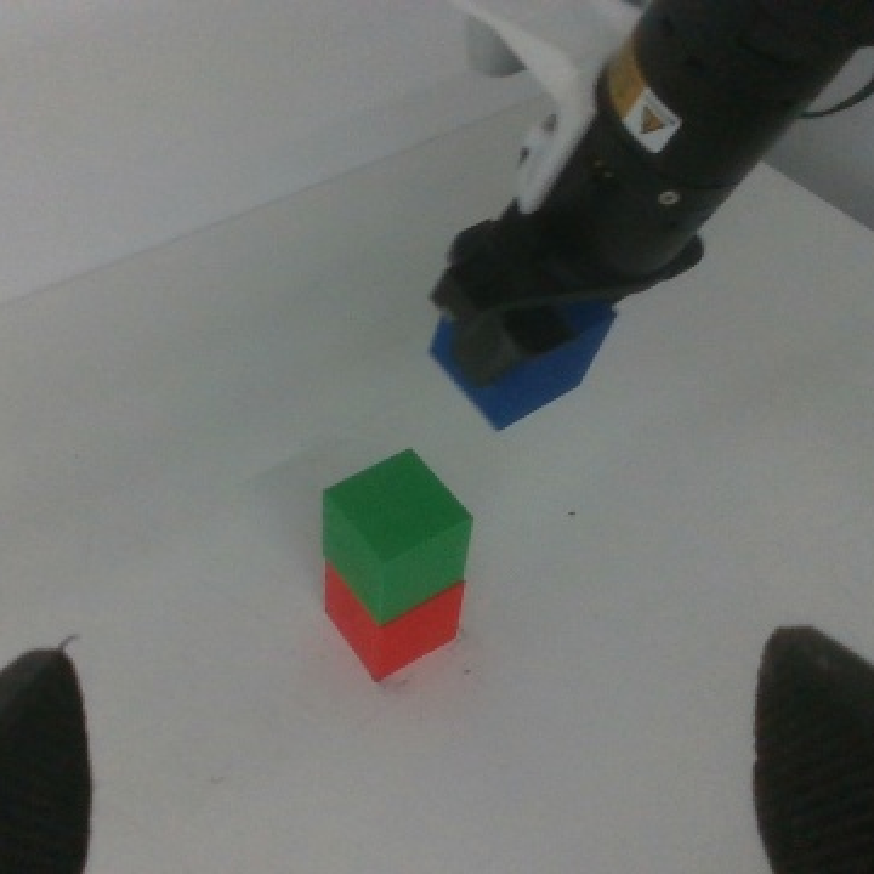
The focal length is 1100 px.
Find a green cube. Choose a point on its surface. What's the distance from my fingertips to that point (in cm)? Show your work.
Where the fingertips would meet: pixel (432, 706), depth ≈ 11.9 cm
Green cube: pixel (394, 518), depth ≈ 48.8 cm
Forward = object depth − fingertip depth = 48.8 − 11.9 = 36.9 cm
Right of the fingertips ≈ -0.5 cm
Down from the fingertips ≈ 0.5 cm
Distance = √(forward² + right² + down²) = √(36.9² + (-0.5)² + 0.5²) = 36.9 cm
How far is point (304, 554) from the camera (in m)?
0.596
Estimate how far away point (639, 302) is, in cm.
73.1
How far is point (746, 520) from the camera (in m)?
0.613
